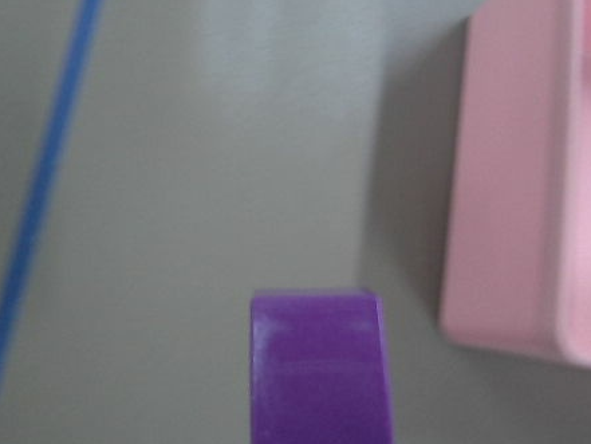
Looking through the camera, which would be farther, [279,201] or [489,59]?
[489,59]

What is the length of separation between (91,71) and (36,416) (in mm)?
172

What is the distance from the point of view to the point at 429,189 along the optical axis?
0.388m

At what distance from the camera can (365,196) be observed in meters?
0.370

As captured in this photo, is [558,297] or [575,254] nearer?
[558,297]

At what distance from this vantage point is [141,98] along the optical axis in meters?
0.329

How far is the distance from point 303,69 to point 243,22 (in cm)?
4.4

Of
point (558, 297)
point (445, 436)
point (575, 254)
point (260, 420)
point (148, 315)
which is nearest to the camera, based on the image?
point (260, 420)

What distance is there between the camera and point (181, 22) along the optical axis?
345mm

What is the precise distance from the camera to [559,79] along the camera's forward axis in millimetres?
320

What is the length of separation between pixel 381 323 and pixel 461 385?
0.839 feet

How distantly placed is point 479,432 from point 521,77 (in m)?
0.207

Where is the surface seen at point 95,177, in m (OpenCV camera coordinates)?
(-0.101, -0.022, 0.313)

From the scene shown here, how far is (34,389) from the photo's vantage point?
28.6cm

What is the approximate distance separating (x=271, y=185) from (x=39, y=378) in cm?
15.4

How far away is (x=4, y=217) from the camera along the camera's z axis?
0.965 feet

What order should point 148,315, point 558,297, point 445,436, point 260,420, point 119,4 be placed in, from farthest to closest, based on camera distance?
point 445,436, point 119,4, point 148,315, point 558,297, point 260,420

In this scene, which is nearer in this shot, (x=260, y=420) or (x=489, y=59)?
(x=260, y=420)

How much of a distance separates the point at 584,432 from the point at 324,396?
1.103 feet

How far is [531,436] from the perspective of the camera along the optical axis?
38.7cm

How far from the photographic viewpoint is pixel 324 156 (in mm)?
365

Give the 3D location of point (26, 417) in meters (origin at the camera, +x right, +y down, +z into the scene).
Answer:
(-0.124, 0.090, 0.283)

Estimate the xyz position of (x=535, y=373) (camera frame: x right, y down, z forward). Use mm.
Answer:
(150, 95, 397)
